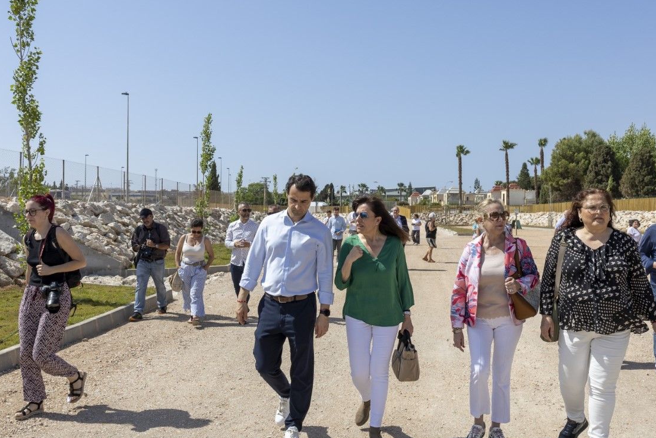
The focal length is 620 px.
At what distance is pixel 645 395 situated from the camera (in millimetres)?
5851

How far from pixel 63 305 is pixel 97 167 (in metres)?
24.3

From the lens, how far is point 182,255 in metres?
10.1

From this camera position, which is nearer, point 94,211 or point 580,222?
point 580,222

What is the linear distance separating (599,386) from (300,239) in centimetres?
236

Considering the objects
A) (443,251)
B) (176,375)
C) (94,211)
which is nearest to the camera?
(176,375)

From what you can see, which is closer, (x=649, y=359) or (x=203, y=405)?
(x=203, y=405)

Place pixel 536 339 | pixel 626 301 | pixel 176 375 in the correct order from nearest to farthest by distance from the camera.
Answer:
1. pixel 626 301
2. pixel 176 375
3. pixel 536 339

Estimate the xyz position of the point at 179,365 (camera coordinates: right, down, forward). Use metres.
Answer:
(-1.72, 1.69, 7.27)

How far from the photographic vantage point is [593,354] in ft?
14.4

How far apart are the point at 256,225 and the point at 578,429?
6586 millimetres

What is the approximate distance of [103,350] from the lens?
8125 millimetres

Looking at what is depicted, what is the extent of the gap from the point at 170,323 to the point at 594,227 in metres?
7.35

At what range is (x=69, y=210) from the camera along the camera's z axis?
2179 centimetres

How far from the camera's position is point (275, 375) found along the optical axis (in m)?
4.84

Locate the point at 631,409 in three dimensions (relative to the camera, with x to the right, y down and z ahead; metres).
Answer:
(2.68, 1.68, 5.44)

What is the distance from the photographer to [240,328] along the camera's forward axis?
374 inches

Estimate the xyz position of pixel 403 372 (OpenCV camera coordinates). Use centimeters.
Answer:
(57, 115, 466)

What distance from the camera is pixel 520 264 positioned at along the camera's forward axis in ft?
15.3

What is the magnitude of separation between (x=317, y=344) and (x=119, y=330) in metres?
3.19

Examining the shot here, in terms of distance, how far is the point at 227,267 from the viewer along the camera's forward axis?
1879cm

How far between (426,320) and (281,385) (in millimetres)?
5758
